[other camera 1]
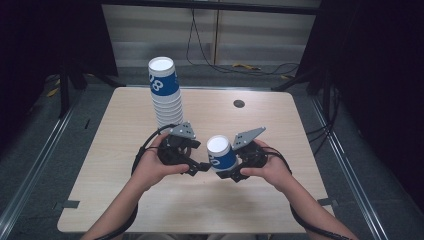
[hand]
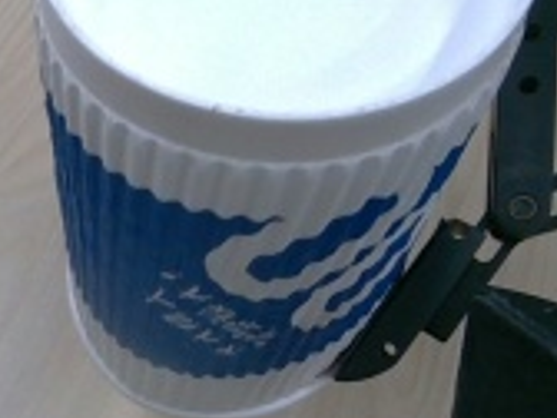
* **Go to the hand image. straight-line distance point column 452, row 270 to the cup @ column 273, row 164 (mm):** 83
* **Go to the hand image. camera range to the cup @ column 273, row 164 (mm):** 83
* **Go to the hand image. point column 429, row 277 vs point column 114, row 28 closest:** point column 114, row 28
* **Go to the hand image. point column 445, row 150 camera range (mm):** 96
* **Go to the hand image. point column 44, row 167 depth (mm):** 312
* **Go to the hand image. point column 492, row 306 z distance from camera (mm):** 85
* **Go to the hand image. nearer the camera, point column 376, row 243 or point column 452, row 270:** point column 376, row 243
